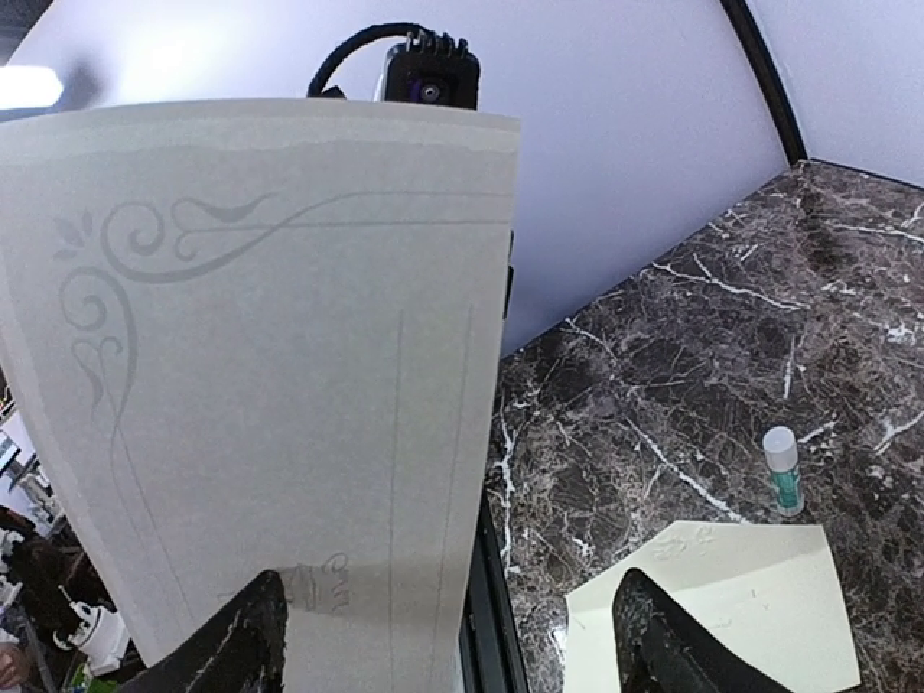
Operator: Gripper yanks the bottle at (781, 451) sideways, camera view: which way does it go, left or right?
Robot: Left
Operator: Suppose a toy car drives from the bottle at (781, 451) straight to the photo's right side. Does it have to cross the middle of the photo?
Robot: No
